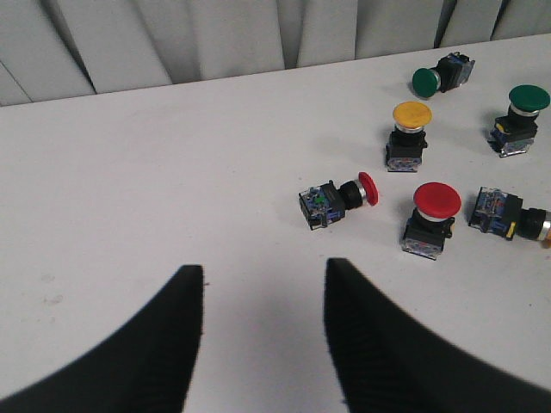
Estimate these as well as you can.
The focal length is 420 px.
**If you cropped rows off the top of the photo one at a time, which of the red button near (436, 200) or the yellow button near (411, 115) would disappear first?**
the yellow button

**To hold on to the yellow button near (411, 115) for as long as possible while panning, which way should the camera go, left or right?**
right

